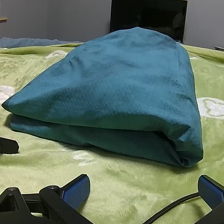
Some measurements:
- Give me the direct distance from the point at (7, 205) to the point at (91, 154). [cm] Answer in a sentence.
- They're about 16.3cm apart.
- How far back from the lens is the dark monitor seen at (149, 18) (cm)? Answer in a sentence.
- I'd say 171.9cm.
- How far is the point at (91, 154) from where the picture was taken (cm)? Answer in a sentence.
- It's 23.6cm away.
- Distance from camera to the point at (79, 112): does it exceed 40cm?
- no
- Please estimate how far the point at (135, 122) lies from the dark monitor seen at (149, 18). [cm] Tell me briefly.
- Close to 181.2cm.
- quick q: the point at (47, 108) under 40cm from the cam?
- yes
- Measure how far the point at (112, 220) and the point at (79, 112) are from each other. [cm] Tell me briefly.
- Straight line: 13.2cm.
